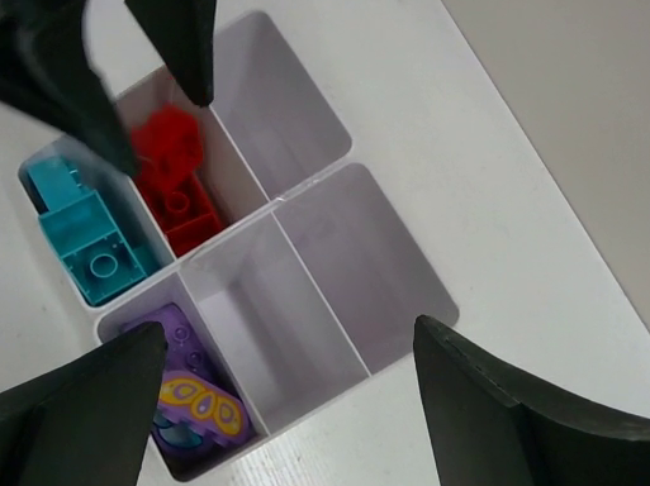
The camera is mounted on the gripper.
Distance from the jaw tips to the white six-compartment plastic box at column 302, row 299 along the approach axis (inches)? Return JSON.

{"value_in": 2.8}

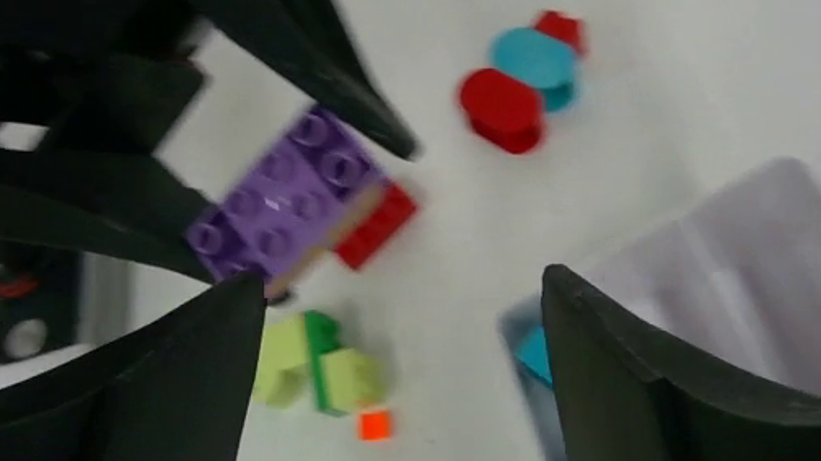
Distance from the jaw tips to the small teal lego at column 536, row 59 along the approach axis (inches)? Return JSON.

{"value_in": 10.5}

